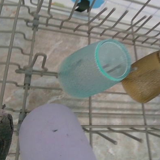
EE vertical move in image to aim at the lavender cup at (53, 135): down
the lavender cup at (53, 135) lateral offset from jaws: 3.4 cm to the left
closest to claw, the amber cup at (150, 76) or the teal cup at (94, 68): the teal cup
